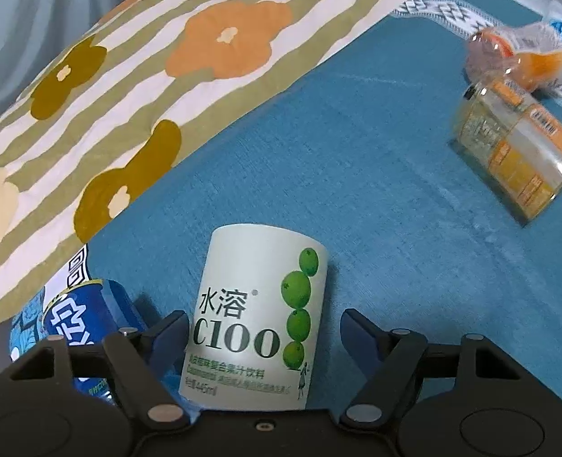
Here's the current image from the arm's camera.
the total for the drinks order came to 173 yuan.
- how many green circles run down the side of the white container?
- there are four green circles on it.
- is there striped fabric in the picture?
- yes, at the upper left
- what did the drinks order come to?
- it came to 173 yuan.
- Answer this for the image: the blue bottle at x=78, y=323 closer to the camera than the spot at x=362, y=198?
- yes
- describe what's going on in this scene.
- a black gripper is at the bottom of the view, with a white container with green dots standing near its jaws on a blue surface. a blue container with white writing is off to the left, and some orange and clear items lie at the upper right. a striped cloth with flower shapes runs across the upper left.
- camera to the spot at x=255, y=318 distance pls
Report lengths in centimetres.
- 13.3 centimetres
